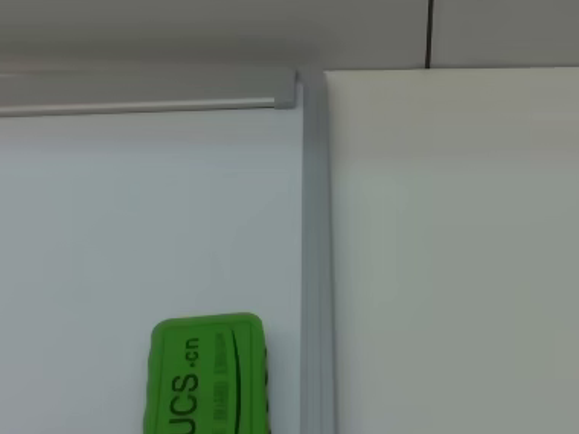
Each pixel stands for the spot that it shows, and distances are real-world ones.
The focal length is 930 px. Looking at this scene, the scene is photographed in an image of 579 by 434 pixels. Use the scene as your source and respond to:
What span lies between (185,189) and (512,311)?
0.714 feet

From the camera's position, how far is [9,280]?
1.771 ft

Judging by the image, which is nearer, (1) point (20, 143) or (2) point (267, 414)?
(2) point (267, 414)

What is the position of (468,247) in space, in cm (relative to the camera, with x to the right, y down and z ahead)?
(10.5, 1.8, 54.2)

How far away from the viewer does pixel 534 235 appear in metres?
0.546

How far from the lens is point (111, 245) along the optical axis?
1.822ft

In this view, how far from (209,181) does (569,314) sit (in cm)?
23.6

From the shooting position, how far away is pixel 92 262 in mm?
546

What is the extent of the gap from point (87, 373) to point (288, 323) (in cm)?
10.8

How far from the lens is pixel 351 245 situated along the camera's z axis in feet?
1.799

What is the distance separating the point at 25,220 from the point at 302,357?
0.204 meters

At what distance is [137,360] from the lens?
0.490 m

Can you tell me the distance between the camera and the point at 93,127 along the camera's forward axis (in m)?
0.639

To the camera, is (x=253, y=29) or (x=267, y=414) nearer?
(x=267, y=414)

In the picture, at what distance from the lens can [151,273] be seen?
1.760 ft

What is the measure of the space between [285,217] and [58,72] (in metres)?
0.241

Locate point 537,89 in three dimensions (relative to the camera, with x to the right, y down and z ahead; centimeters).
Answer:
(17.5, -9.0, 65.3)

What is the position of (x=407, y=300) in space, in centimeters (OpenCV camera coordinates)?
(6.6, 4.7, 51.4)

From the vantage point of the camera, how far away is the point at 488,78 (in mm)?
664

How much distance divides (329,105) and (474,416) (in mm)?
270
